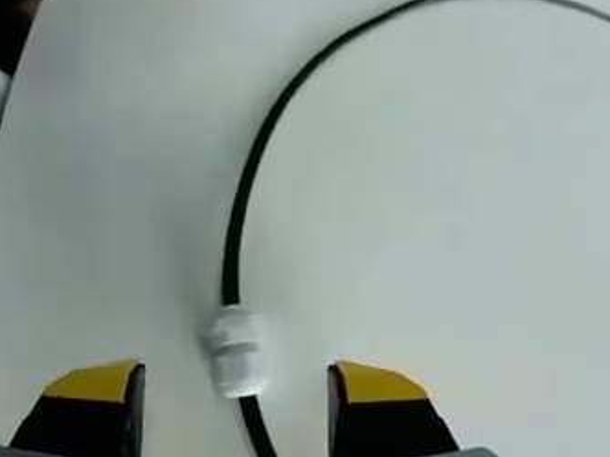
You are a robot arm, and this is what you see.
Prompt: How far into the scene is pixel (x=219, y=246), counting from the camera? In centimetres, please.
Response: roughly 16.3cm

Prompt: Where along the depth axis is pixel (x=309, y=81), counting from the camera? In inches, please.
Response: roughly 8.3in

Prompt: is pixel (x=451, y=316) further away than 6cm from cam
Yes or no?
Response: yes

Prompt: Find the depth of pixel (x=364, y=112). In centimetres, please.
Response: roughly 20.0cm

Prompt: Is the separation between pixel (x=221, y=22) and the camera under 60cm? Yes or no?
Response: yes

